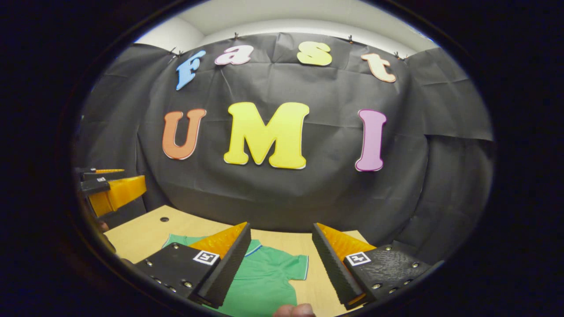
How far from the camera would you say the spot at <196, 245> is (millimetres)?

Somewhere near 76 millimeters.

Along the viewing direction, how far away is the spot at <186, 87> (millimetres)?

It's about 567 millimeters away.

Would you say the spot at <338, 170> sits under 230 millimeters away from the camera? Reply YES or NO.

NO.

